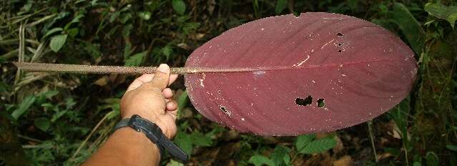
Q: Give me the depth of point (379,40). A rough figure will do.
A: Its depth is about 0.77 m.
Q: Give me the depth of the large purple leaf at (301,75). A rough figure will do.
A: Its depth is about 0.79 m.
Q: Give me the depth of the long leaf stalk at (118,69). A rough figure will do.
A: Its depth is about 0.81 m.
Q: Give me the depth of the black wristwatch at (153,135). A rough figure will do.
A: Its depth is about 0.84 m.
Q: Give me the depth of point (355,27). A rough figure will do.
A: Its depth is about 0.79 m.
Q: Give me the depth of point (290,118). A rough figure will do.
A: Its depth is about 0.78 m.
